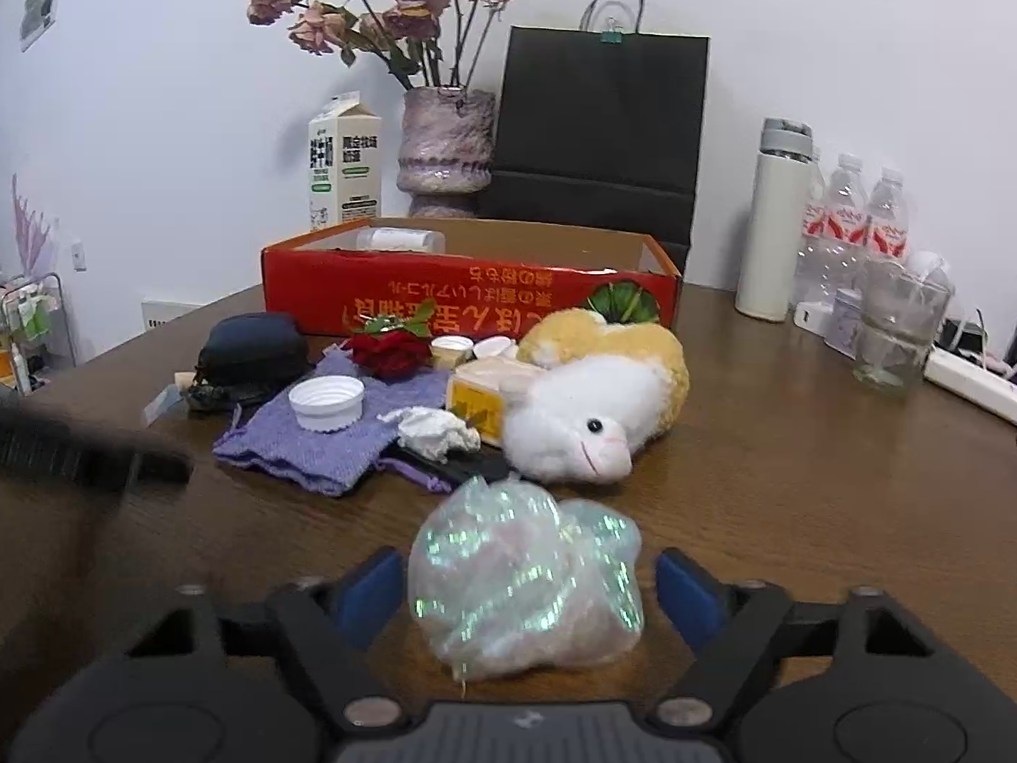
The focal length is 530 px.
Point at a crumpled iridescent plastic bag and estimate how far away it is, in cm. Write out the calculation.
Position in the image: (526, 577)
Endpoints: (406, 584), (635, 572)
Size in the image = √((635 - 406)² + (584 - 572)²) = 229 px
Actual size ≈ 5.8 cm
Distance = focal length × actual size / size in the image = 530 × 5.8 / 229 = 13.4 cm
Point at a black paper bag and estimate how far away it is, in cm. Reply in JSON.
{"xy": [601, 122], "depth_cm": 55.1}
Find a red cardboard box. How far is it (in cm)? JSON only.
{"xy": [469, 286], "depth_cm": 37.1}
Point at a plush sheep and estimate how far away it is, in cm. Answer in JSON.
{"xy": [594, 407], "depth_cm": 22.9}
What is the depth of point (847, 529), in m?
0.227
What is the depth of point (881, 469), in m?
0.282
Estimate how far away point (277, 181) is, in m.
0.826
